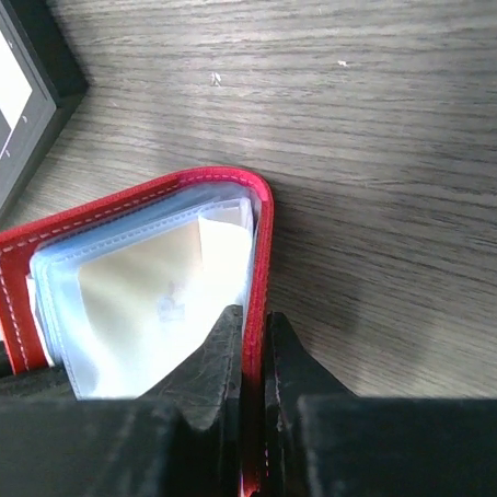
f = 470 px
Which side edge of the image is the red cover located at x=7, y=251 not close to, left or right? Answer: Right
Which way should the red cover located at x=7, y=251 slide to reach the nearer side edge of the photo, right or left? Answer: Left
In the picture, is moving to the wallet located at x=117, y=276 from the centre a move towards or away from the left edge? Answer: Towards
